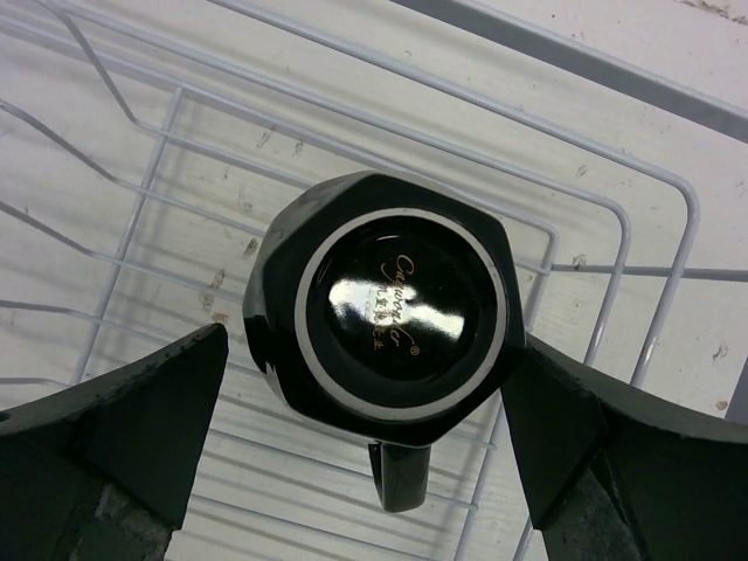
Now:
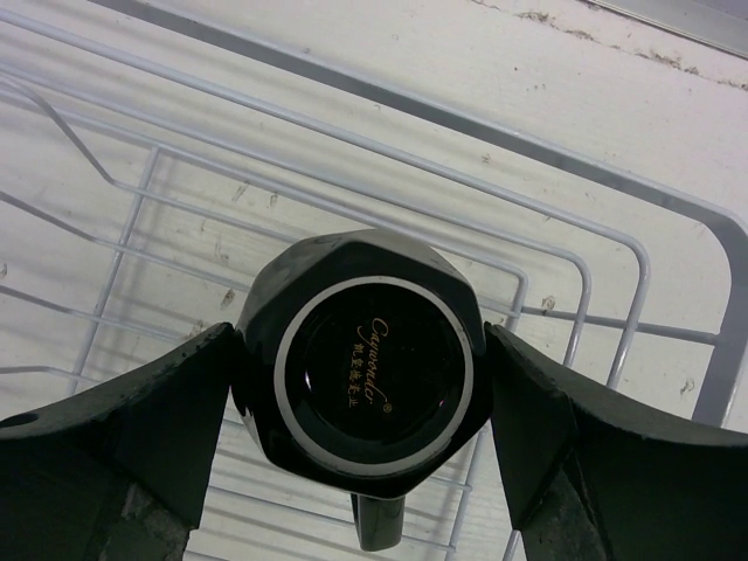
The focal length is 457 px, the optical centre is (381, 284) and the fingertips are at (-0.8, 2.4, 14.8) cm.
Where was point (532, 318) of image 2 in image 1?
[562, 276]
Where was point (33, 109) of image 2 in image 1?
[56, 46]
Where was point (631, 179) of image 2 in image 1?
[692, 96]
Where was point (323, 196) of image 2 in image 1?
[350, 144]
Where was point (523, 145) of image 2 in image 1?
[574, 58]
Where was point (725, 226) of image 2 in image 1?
out of view
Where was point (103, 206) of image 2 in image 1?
[125, 149]
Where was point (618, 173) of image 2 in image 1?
[678, 89]
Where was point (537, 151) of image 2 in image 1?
[589, 65]
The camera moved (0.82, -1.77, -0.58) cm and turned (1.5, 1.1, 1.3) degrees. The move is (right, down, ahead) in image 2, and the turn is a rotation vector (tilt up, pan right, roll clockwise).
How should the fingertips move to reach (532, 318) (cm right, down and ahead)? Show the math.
In image 1: (562, 276)
Lens distortion: small
Without the rotation = (562, 276) rotated by (-1.5, -1.1, -1.3) degrees = (552, 284)
Parallax in y = 284 - 318 = -34 px
Pixels from centre = 284 - 284 = 0 px
Depth = (focal length × move down - pixels from centre × move ahead) / parallax = (457 × (-1.77) - 0 × (-0.58)) / (-34) = (-808.89 - 0) / (-34) = -808.89 / (-34) = 23.8 cm
Right of the camera = (x - centre x) × depth / focal length = (532 - 381) × 23.8 / 457 = 7.9 cm
Down from the camera = (y - centre y) × depth / focal length = (318 - 284) × 23.8 / 457 = 1.8 cm
From the fingertips = (right, down, depth) - fingertips = (7.9, 1.8, 23.8) - (-0.8, 2.4, 14.8) = (8.7, -0.6, 9.0) cm
Would closing now pinch that exact spot? no
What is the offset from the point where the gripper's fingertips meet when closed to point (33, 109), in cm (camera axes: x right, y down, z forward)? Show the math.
In image 1: (56, 46)
Lens distortion: small
Without the rotation = (56, 46) rotated by (-1.5, -1.1, -1.3) degrees = (42, 65)
Parallax in y = 65 - 109 = -44 px
Pixels from centre = 65 - 284 = -219 px
Depth = (focal length × move down - pixels from centre × move ahead) / parallax = (457 × (-1.77) - (-219) × (-0.58)) / (-44) = (-808.89 - 127.02) / (-44) = -935.91 / (-44) = 21.3 cm
Right of the camera ≈ -16.5 cm
Down from the camera ≈ -8.3 cm
From the fingertips = (right, down, depth) - fingertips = (-16.5, -8.3, 21.3) - (-0.8, 2.4, 14.8) = (-15.7, -10.7, 6.5) cm
Would closing now pinch that exact spot? no
